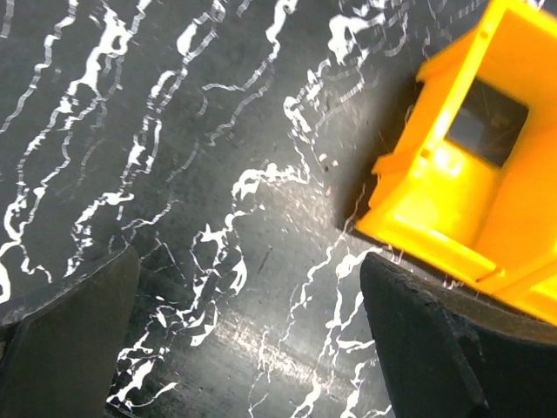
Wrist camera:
### Please report the distance between the lens and the spot at [271, 347]. Measure in inches. Tell me briefly.
Approximately 12.0 inches.

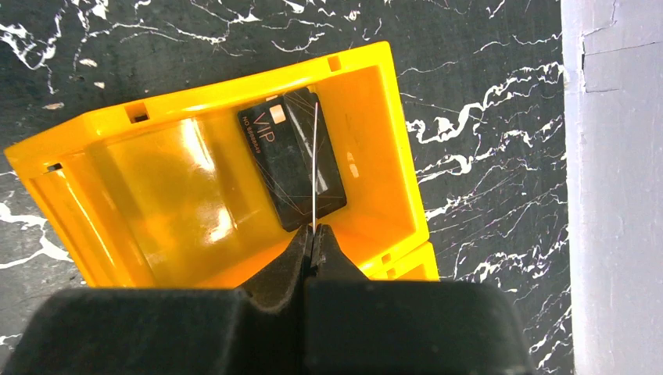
### Please report the distance between the lens and the spot at [367, 24]. Measure in inches. Tell me briefly.
Approximately 10.1 inches.

